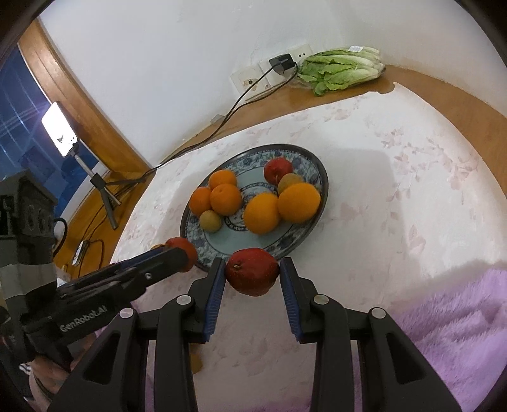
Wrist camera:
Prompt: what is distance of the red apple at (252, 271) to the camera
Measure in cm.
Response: Close to 10.7 centimeters.

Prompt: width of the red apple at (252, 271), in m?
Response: Roughly 0.030 meters.

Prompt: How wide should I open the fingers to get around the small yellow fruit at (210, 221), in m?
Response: Close to 0.025 meters.

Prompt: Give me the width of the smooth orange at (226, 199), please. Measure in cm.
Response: Maybe 3.4 centimeters.

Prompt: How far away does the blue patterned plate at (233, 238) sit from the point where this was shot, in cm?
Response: About 19.9 centimeters.

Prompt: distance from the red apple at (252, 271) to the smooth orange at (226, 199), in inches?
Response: Estimated: 4.3 inches.

